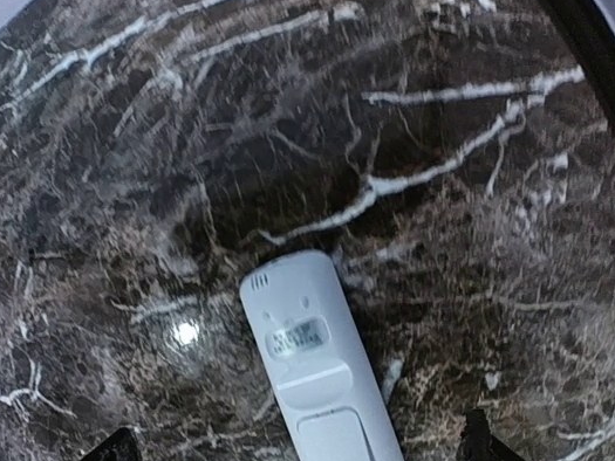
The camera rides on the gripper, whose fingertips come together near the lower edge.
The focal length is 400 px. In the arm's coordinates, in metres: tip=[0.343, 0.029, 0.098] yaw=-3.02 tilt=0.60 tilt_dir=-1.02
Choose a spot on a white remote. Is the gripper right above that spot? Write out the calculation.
White remote: at (314, 357)
Spot straight below the gripper: (343, 391)
Offset right in the picture ≈ -0.012 m
Offset up in the picture ≈ 0.015 m
Picture right, in the arm's axes = (cos(yaw), sin(yaw)) = (cos(-3.02), sin(-3.02)) = (-0.993, -0.121)
Picture up, in the arm's axes = (-sin(yaw), cos(yaw)) = (0.121, -0.993)
Move = offset right * picture right + offset up * picture up = -0.012 * (-0.993, -0.121) + 0.015 * (0.121, -0.993) = (0.014, -0.013) m
Goal = tip + move = (0.343, 0.029) + (0.014, -0.013) = (0.357, 0.016) m
Distance to move = sqrt(0.014^2 + (-0.013)^2) = 0.019 m
Lined up (within 0.02 m)? 0.019 < 0.02, so yes
